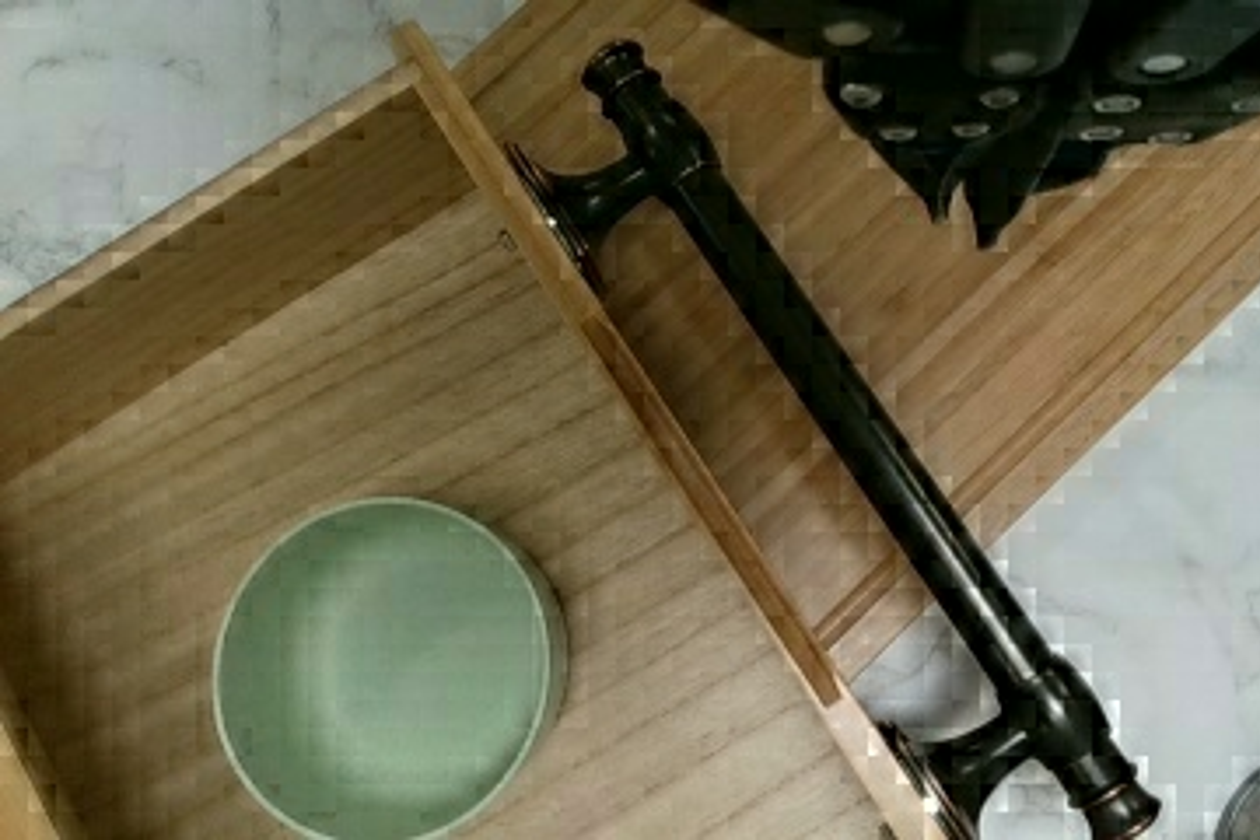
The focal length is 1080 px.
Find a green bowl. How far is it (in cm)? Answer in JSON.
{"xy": [390, 680], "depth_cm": 39.9}
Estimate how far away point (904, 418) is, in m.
0.432
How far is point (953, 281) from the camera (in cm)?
44.1
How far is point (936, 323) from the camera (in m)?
0.438
